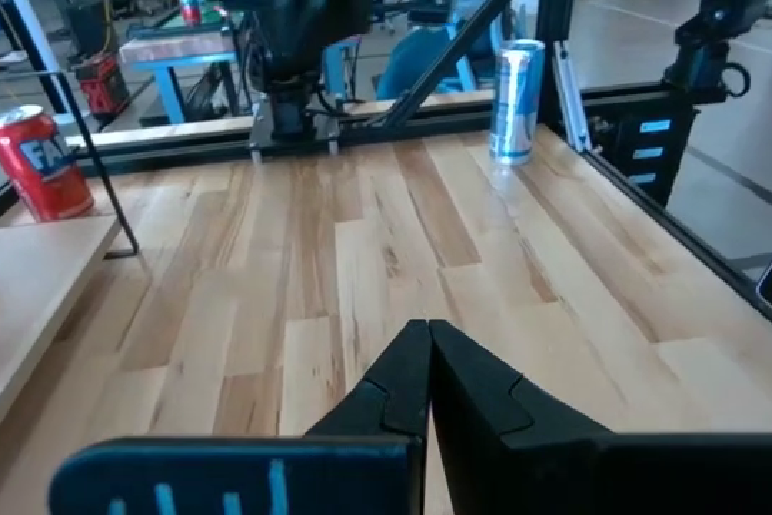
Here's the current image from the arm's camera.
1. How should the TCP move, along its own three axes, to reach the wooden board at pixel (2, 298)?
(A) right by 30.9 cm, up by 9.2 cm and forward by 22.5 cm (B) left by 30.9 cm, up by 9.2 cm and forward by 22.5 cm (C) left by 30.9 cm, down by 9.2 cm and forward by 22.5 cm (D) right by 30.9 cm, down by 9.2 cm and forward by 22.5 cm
(C) left by 30.9 cm, down by 9.2 cm and forward by 22.5 cm
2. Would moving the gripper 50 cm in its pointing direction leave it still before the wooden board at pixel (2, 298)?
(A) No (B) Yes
(A) No
